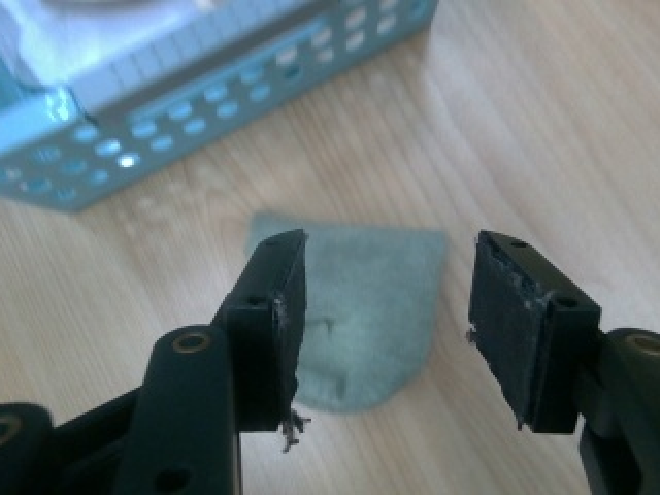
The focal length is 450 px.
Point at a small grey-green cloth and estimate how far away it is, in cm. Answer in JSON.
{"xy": [364, 310], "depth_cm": 18.6}
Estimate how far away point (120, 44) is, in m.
0.20
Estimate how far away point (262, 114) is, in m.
0.20
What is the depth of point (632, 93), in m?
0.20
